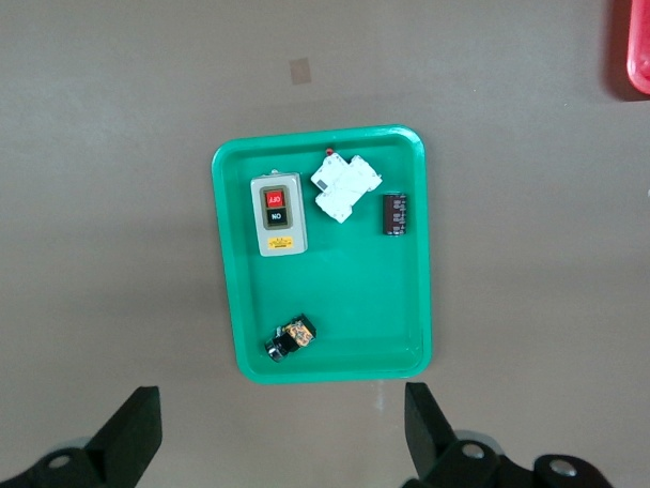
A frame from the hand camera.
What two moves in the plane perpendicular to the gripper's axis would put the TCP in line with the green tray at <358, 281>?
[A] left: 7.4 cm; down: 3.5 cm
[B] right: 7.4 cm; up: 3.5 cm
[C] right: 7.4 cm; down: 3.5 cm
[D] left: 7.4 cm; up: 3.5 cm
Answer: C
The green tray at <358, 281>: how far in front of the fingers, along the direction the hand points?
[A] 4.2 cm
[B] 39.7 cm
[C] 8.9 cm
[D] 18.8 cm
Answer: B
